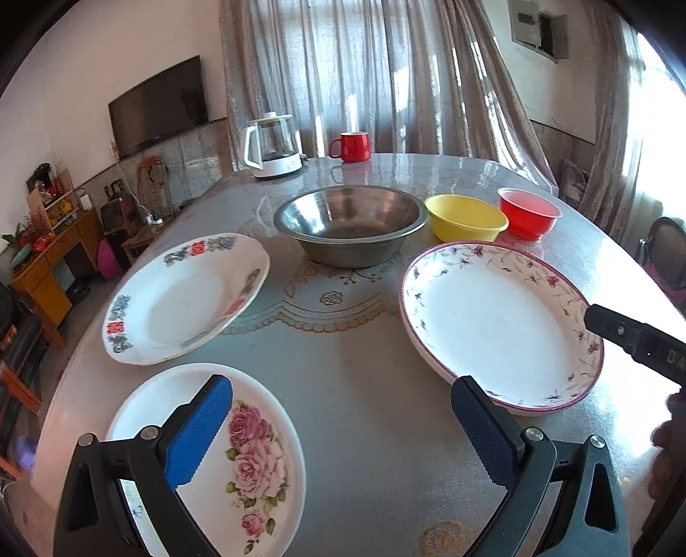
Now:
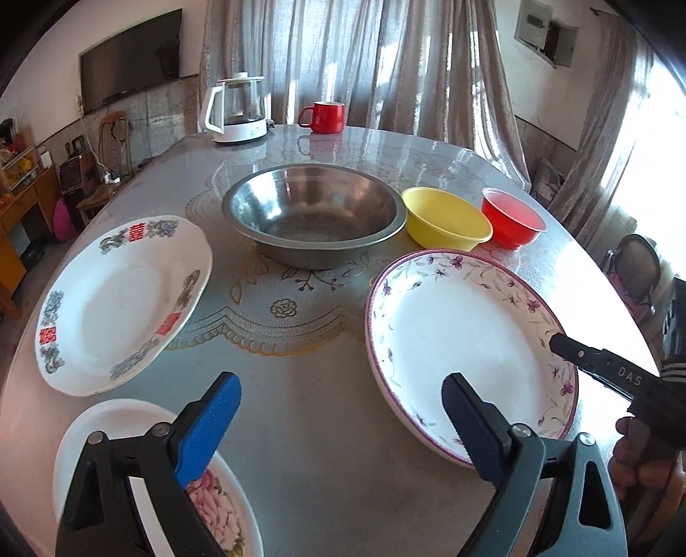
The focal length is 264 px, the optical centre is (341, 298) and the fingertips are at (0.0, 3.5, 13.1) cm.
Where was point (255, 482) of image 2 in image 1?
[305, 429]
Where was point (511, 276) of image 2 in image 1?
[529, 258]
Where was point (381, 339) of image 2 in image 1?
[414, 312]
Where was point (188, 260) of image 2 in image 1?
[247, 265]
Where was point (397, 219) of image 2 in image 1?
[420, 218]
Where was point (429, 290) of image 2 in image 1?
[455, 276]
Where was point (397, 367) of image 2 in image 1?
[430, 333]
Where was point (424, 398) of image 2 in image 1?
[456, 357]
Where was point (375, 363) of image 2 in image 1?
[411, 330]
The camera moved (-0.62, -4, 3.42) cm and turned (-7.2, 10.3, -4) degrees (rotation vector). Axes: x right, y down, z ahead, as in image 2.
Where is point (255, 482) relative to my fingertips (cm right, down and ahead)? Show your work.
Same point in image 1: (305, 429)
Lens distortion: too large to triangulate
Estimated depth ~ 11.5 cm
Right of the camera ~ -4.8 cm
Down from the camera ~ 10.2 cm
Offset = (right, down, depth) - fingertips = (-4.8, 10.2, 11.5) - (0.0, 3.5, 13.1) = (-4.8, 6.7, -1.6) cm
Between the fingers? no
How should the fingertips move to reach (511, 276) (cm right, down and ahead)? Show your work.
Same point in image 1: (529, 258)
Lens distortion: too large to triangulate
Estimated depth ~ 21.9 cm
Right of the camera ~ 16.7 cm
Down from the camera ~ -2.2 cm
Offset = (right, down, depth) - fingertips = (16.7, -2.2, 21.9) - (0.0, 3.5, 13.1) = (16.7, -5.7, 8.8) cm
Between the fingers? no
